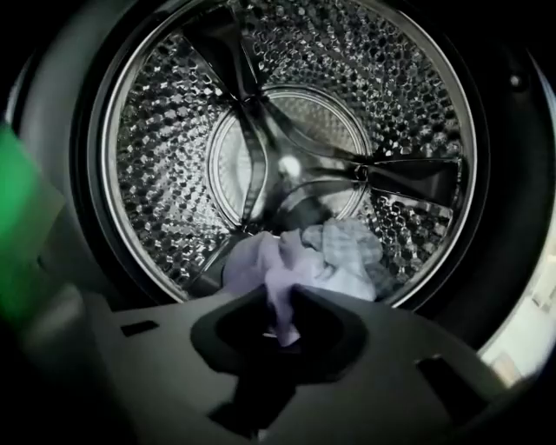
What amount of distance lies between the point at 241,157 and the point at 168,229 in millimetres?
311

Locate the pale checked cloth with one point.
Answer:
(347,253)

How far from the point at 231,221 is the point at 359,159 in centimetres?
48.4

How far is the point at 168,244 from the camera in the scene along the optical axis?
20.9 centimetres

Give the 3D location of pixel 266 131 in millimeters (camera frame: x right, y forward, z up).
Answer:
(-51, 370, 289)

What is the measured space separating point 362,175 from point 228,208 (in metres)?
0.477

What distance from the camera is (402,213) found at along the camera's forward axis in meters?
0.231

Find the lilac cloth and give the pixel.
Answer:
(261, 262)

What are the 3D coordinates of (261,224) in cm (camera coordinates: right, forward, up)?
(-7.5, 46.1, -0.9)

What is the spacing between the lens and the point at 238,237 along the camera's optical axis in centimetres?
41.0

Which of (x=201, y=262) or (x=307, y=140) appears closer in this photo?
(x=201, y=262)

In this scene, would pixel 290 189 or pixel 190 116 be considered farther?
pixel 290 189

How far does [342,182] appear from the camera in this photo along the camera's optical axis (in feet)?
1.361

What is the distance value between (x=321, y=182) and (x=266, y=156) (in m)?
0.206

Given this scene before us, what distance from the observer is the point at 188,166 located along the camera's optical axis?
0.981 feet

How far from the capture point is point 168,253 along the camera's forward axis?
0.659 feet

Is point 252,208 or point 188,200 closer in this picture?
point 188,200

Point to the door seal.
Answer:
[499, 218]

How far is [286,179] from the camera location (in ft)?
1.412

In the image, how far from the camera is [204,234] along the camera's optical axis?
0.320 meters

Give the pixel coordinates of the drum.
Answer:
(166, 131)
